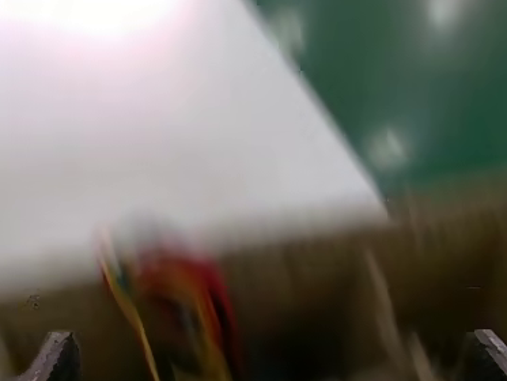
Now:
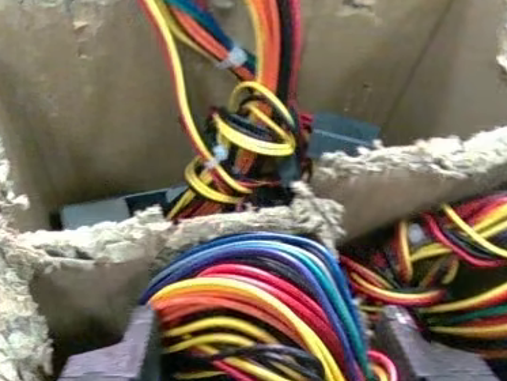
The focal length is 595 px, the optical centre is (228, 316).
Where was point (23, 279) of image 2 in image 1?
out of view
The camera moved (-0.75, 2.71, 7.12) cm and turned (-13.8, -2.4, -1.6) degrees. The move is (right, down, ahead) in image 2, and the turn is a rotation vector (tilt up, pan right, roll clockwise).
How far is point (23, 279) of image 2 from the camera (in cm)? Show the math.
Same point in image 1: out of view, so can't triangulate
Estimated depth ≈ 15.1 cm
